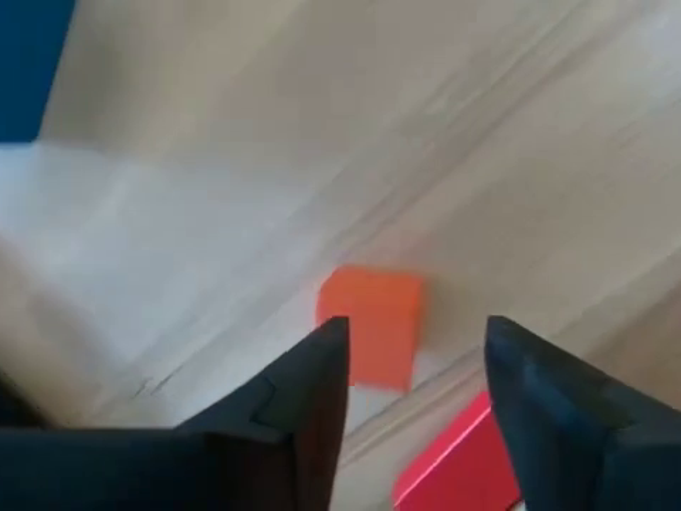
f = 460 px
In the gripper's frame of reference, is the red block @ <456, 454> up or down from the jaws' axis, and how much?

down by 7.2 centimetres

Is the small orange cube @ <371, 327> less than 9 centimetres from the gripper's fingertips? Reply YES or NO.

YES

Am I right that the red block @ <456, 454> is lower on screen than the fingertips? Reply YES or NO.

YES

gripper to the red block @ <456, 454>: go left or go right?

right

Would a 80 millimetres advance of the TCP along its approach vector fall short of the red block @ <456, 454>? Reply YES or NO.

NO

